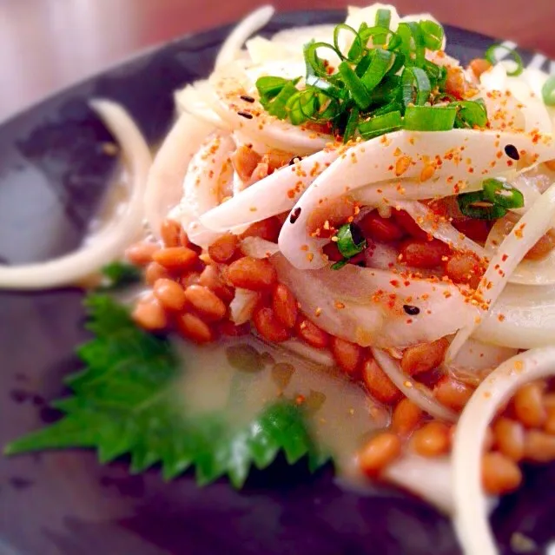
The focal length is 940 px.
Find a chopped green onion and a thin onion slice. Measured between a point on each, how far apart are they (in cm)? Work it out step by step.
Chopped green onion: at (429, 118), depth ≈ 18.5 cm
Thin onion slice: at (268, 194), depth ≈ 19.3 cm
Gap across the image ≈ 3.5 cm
Depth gap = 19.3 - 18.5 = 0.8 cm
Distance = sqrt(gap across the image^2 + depth gap^2) = sqrt(3.5^2 + 0.8^2) = 3.6 cm
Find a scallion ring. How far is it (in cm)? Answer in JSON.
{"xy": [479, 207], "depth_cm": 19.2}
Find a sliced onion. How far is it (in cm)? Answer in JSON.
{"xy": [374, 305], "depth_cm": 19.3}
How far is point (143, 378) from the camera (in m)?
0.20
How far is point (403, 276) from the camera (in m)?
0.19
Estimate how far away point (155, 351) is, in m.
0.20
